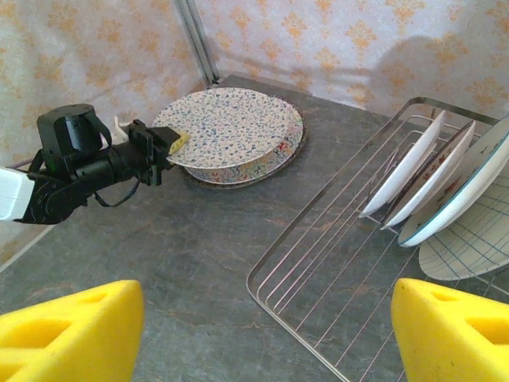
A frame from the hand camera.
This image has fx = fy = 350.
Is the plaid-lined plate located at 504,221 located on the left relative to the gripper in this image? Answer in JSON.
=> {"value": false}
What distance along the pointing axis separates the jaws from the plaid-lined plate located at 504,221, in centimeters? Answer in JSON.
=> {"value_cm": 22.5}
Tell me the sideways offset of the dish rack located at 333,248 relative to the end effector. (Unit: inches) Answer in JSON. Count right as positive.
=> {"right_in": 3.9}
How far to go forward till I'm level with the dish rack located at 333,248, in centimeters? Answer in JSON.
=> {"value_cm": 34.5}
